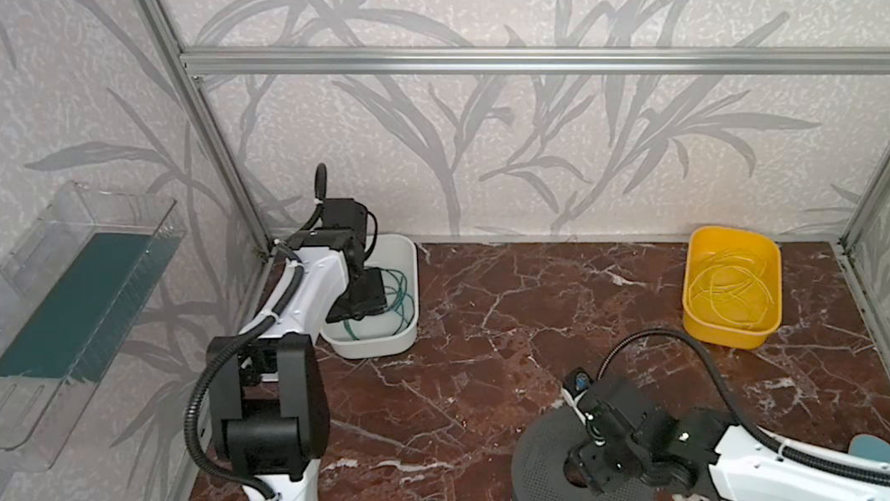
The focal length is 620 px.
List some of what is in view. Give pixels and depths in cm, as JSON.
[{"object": "yellow cable coil", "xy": [736, 287], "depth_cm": 113.5}, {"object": "yellow plastic bin", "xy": [731, 292], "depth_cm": 113.4}]
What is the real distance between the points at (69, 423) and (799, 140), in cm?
114.5
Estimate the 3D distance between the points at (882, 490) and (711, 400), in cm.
53.8
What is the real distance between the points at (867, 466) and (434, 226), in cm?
93.7
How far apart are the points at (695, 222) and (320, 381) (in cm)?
88.4
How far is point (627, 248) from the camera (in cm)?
122.7
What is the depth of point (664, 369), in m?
1.05
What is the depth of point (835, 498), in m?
0.50
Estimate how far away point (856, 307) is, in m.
1.14
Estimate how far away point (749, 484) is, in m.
0.56
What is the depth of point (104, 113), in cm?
82.9
